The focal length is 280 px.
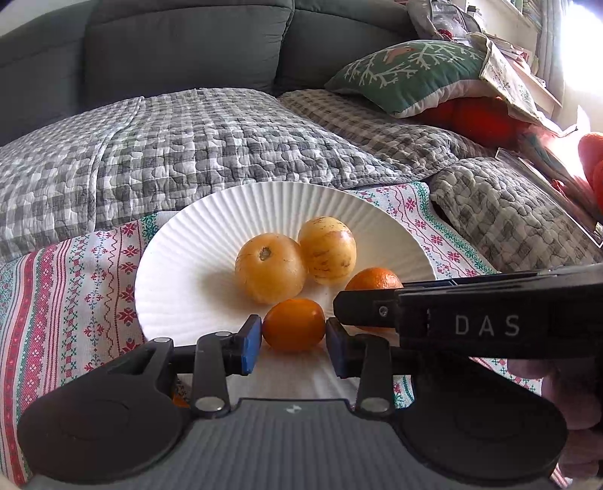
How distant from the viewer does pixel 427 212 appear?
318 mm

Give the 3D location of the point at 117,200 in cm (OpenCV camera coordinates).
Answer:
(-18.6, -6.1, 25.2)

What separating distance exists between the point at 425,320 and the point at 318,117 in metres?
0.56

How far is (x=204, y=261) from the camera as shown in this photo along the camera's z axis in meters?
0.21

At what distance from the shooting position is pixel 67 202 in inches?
8.75

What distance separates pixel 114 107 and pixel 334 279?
2.173 ft

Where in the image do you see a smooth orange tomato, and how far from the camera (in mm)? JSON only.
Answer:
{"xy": [293, 330], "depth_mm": 141}

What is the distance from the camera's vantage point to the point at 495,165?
337 mm

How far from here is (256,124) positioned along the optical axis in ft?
1.19

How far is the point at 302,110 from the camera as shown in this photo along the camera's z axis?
593mm

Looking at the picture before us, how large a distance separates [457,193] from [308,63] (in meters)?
0.61

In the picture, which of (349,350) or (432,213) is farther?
(432,213)

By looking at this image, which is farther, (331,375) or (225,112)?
(225,112)

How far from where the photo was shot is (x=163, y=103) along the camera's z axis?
51.3cm

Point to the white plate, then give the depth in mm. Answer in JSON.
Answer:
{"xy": [196, 241], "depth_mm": 217}

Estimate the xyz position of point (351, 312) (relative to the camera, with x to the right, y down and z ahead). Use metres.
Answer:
(0.027, 0.025, 0.126)

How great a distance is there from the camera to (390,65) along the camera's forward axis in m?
0.42

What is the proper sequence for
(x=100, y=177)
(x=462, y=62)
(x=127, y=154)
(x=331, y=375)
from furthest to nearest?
(x=462, y=62) → (x=127, y=154) → (x=100, y=177) → (x=331, y=375)

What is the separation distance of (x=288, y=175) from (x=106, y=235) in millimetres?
208
